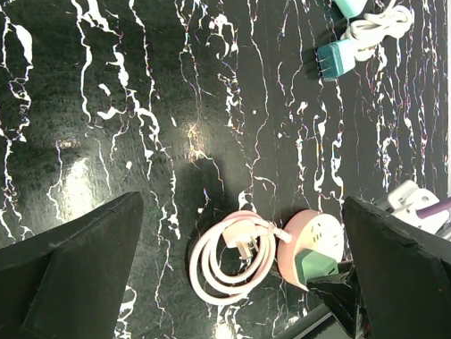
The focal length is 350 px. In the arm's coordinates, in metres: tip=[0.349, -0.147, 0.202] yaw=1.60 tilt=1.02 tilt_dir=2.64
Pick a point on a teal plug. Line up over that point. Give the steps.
Teal plug: pixel (337, 56)
Where the gripper would land: (101, 171)
Error right in the picture ≈ 0.279 m
Error up in the picture ≈ 0.137 m
Picture right, in the arm's axes = (cos(yaw), sin(yaw)) = (cos(1.60), sin(1.60)) = (-0.029, 1.000)
Picture up, in the arm's axes = (-sin(yaw), cos(yaw)) = (-1.000, -0.029)
Move = error right × picture right + error up × picture up = 0.279 × (-0.029, 1.000) + 0.137 × (-1.000, -0.029) = (-0.145, 0.275) m
New position = tip + move = (0.349, -0.147) + (-0.145, 0.275) = (0.204, 0.128) m
Length of the move = √((-0.145)² + 0.275²) = 0.311 m
Lined up before moving (within 0.02 m)? 0.311 ≥ 0.02, so no
